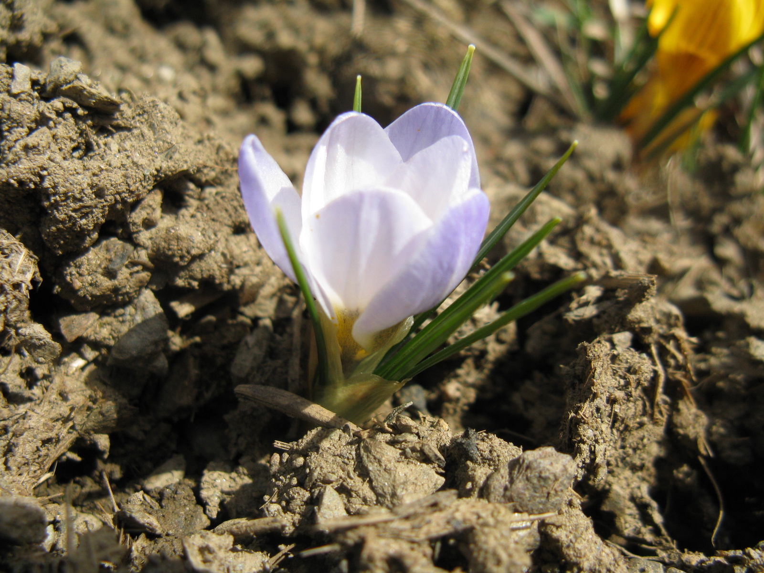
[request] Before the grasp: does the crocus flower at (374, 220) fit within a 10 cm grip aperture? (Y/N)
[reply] Y.
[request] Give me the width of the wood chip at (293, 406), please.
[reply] 0.4 cm.
